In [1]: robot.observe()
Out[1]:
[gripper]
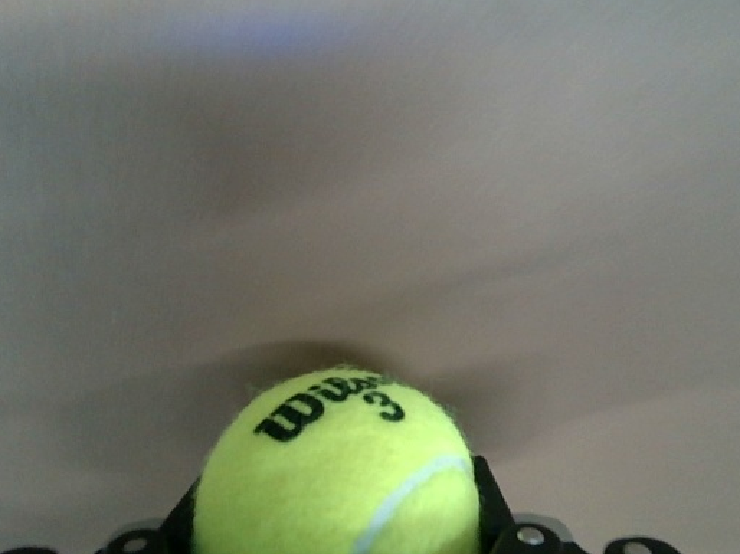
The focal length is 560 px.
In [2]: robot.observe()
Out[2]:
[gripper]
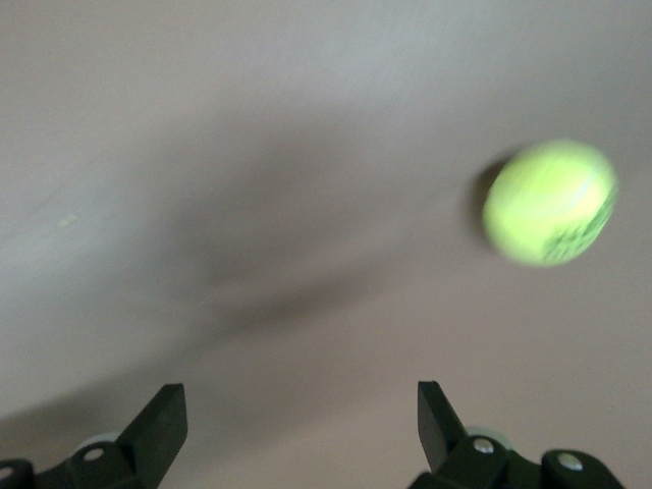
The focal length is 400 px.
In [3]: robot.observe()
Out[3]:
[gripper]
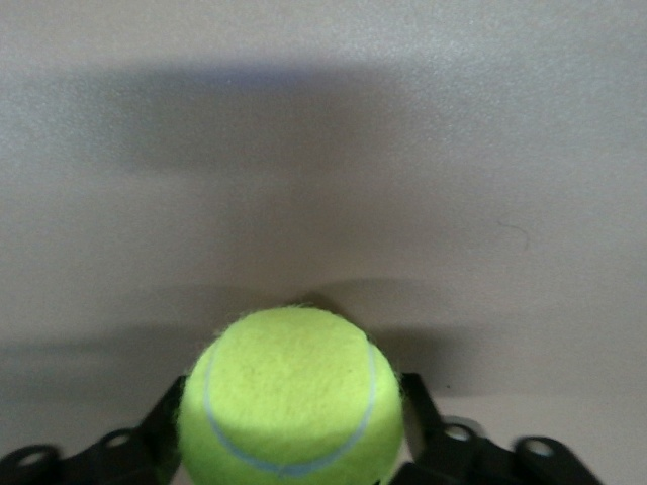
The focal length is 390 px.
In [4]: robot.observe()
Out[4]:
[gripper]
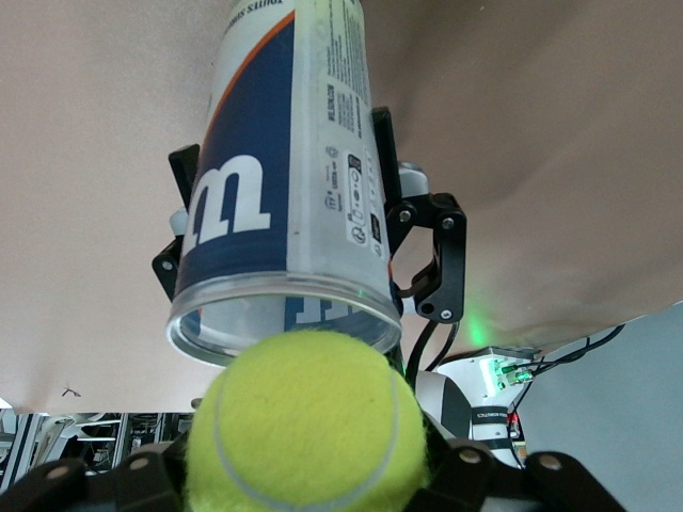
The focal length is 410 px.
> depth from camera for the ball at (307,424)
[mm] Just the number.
106
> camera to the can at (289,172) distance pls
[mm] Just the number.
139
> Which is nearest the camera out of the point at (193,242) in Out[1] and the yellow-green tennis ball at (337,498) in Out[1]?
yellow-green tennis ball at (337,498) in Out[1]
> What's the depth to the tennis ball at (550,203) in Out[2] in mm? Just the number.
225
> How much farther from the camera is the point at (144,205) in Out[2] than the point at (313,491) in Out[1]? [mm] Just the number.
163
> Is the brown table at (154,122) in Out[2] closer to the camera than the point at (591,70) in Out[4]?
yes
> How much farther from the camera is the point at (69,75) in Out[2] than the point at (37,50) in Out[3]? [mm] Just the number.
126
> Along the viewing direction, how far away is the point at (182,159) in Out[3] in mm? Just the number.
131
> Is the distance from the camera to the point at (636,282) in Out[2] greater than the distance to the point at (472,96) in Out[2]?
yes
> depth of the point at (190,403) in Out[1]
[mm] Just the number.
166
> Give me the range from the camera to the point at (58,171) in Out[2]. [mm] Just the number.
266
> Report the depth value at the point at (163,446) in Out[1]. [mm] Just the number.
172
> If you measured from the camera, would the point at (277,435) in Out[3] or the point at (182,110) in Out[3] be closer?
point at (277,435) in Out[3]
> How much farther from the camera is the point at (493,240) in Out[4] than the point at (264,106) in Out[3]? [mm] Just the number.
367
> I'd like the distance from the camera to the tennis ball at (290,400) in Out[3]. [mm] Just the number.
107
